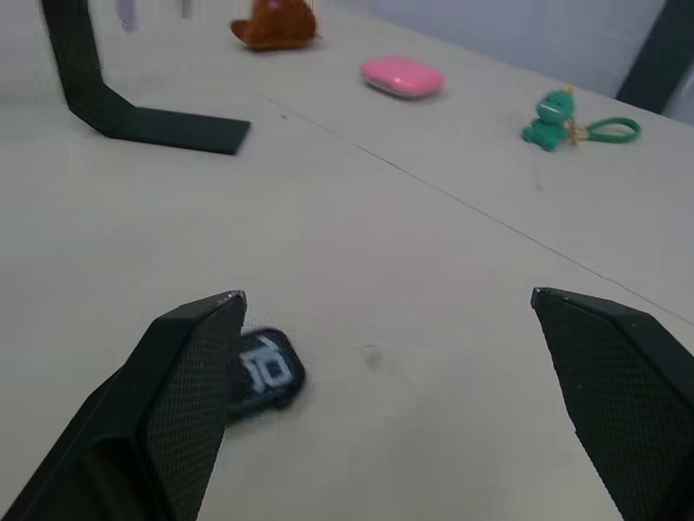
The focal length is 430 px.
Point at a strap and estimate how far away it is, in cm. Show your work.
Pixel: (608, 138)
Endpoints: (587, 130), (640, 130)
Size in the image = 640 - 587 = 53 px
Actual size ≈ 5.3 cm
Distance from the camera = focal length · actual size / size in the image = 430 · 5.3 / 53 = 43.0 cm
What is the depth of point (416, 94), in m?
0.43
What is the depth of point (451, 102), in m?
0.43
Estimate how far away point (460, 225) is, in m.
0.27
